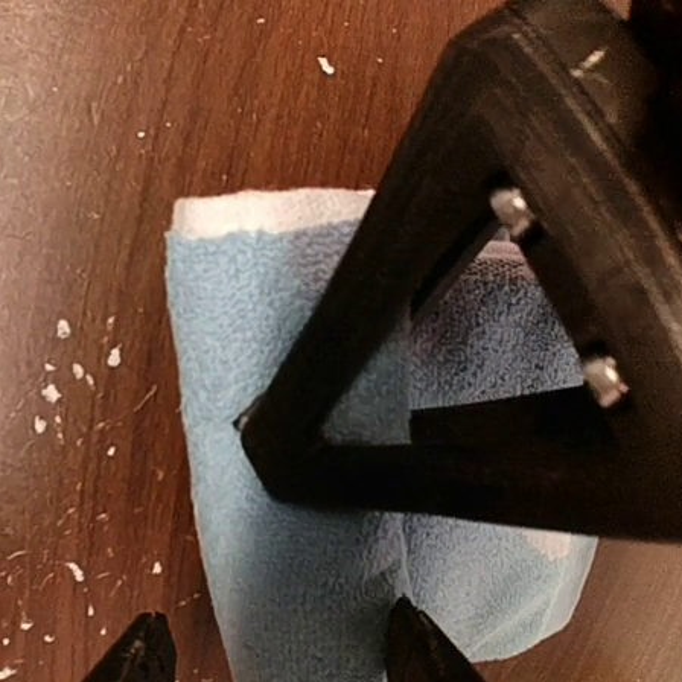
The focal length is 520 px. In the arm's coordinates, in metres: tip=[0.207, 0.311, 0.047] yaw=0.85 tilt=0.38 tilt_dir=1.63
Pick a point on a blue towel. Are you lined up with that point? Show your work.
Blue towel: at (305, 582)
Where the gripper would land: (280, 636)
Offset right in the image ≈ 0.005 m
Offset up in the image ≈ 0.012 m
Image right, in the arm's axes = (cos(yaw), sin(yaw)) = (cos(0.85), sin(0.85)) = (0.660, 0.751)
Image up, in the arm's axes = (-sin(yaw), cos(yaw)) = (-0.751, 0.660)
Move = offset right × image right + offset up × image up = 0.005 × (0.660, 0.751) + 0.012 × (-0.751, 0.660) = (-0.006, 0.012) m
Target = tip + move = (0.207, 0.311) + (-0.006, 0.012) = (0.201, 0.323) m
Distance to move = √((-0.006)² + 0.012²) = 0.013 m
Lined up (within 0.02 m)? 0.013 < 0.02, so yes
